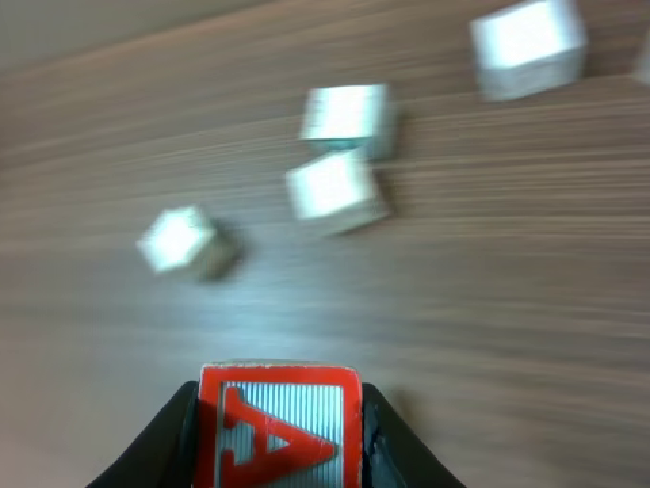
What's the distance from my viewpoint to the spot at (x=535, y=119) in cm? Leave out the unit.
23
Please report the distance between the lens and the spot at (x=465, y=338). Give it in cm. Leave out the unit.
21
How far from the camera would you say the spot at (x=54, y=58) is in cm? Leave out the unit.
41
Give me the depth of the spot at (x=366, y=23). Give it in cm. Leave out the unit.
28
